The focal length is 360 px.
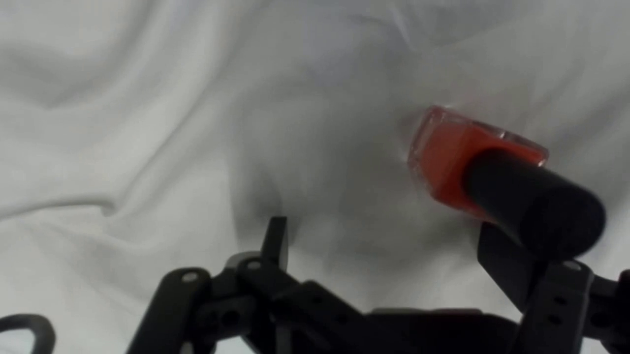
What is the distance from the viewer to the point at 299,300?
0.090 metres

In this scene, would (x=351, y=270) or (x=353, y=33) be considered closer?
(x=353, y=33)

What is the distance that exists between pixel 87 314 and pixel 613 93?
256 millimetres

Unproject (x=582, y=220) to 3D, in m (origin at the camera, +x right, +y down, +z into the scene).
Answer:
(0.055, 0.009, 0.075)

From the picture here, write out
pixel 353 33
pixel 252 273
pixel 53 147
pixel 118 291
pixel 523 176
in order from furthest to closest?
pixel 118 291 > pixel 53 147 > pixel 353 33 > pixel 252 273 > pixel 523 176

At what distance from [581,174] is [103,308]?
230 mm

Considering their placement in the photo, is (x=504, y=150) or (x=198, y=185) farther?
(x=198, y=185)

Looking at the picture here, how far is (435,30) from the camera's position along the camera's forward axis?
13.4cm

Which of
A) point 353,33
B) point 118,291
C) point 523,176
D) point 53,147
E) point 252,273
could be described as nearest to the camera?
point 523,176

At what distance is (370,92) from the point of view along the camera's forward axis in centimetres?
14.2

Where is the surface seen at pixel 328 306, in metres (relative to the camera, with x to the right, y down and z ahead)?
(0.003, 0.031, 0.089)

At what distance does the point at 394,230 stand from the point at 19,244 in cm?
17.7

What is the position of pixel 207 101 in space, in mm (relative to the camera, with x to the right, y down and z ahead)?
(-44, -32, 146)

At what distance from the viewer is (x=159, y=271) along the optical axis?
0.174m

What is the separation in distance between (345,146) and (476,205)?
0.192 ft

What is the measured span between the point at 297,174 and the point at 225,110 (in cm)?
3.9

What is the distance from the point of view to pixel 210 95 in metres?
0.145

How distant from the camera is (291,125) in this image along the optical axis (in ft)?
0.485

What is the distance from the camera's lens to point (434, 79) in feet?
0.457

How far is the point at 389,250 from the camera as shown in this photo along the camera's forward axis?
0.540 ft

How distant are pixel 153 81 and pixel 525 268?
157mm

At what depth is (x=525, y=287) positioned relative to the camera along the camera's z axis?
0.417 ft

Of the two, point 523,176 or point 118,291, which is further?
point 118,291
